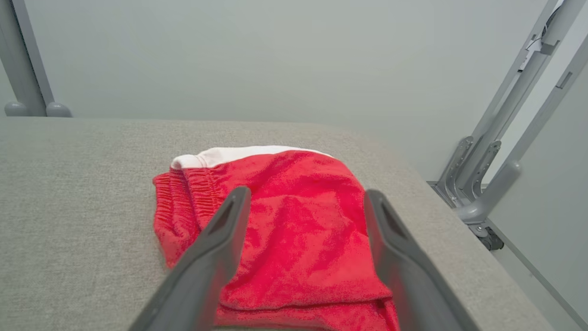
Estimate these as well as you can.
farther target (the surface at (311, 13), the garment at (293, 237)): the surface at (311, 13)
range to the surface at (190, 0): 49.9 cm
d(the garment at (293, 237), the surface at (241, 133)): 19.8 cm
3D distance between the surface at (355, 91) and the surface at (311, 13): 19.3 cm
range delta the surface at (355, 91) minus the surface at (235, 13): 13.2 cm
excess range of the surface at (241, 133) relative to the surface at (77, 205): 13.4 cm
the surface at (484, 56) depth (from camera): 65.6 cm
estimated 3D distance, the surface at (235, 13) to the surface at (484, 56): 56.3 cm
